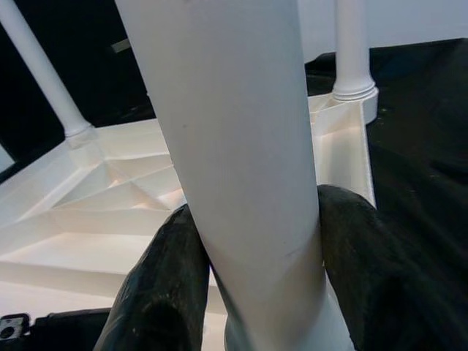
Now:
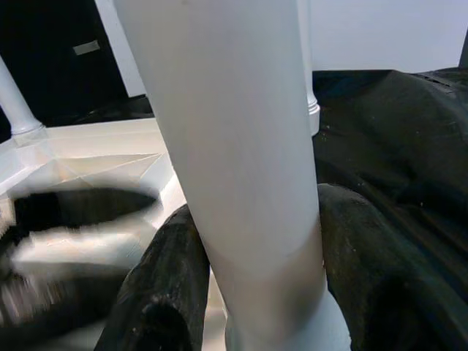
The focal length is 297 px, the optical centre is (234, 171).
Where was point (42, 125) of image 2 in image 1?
[91, 126]
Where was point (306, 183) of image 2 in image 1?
moved
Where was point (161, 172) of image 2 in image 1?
hidden
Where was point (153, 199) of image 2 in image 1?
hidden
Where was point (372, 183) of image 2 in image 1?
[446, 173]
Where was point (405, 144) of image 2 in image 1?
out of view
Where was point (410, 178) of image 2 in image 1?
out of view
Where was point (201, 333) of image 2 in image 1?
on the gripper
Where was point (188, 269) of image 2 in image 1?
on the gripper
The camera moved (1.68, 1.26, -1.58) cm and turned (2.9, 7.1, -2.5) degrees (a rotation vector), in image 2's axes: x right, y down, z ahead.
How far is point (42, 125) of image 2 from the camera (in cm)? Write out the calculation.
In image 1: (91, 126)
Lens distortion: small
Without the rotation = (91, 126) rotated by (-2.9, -7.1, 2.5) degrees = (46, 131)
Disparity in y = 131 - 125 = 6 px, too small to triangulate
Estimated depth ≈ 51.0 cm
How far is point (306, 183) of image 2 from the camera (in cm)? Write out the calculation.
In image 1: it moved, so can't triangulate
Estimated depth ≈ 6.9 cm
